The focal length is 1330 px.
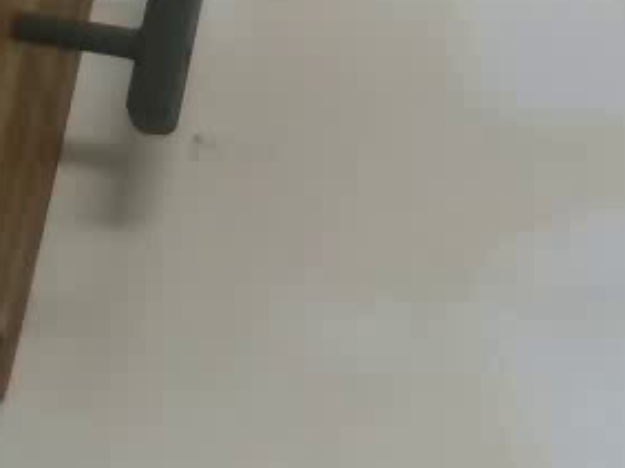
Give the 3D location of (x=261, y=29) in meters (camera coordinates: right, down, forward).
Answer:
(-0.019, -0.076, 0.512)

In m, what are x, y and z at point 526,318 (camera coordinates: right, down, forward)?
(0.075, 0.030, 0.465)

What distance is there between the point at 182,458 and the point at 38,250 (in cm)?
9.4

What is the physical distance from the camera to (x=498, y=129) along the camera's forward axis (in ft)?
1.606

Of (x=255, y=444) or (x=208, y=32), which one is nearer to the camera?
(x=255, y=444)

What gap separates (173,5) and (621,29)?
168 mm

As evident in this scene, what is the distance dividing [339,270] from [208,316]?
0.161 feet

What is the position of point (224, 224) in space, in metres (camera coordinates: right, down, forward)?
(-0.032, -0.003, 0.488)

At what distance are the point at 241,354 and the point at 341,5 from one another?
13.9 centimetres

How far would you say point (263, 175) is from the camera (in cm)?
49.3

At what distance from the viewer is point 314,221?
48.5 cm

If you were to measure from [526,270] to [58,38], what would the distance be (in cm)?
17.6

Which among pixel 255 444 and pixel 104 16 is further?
pixel 104 16

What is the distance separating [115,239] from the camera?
1.608ft

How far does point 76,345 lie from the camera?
47.8 cm

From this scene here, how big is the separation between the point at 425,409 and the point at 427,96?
11.8 cm

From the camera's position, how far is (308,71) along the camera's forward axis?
0.505 meters

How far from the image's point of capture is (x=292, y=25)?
51.1cm

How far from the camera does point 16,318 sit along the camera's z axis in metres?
0.478

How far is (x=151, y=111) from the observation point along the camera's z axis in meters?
0.435
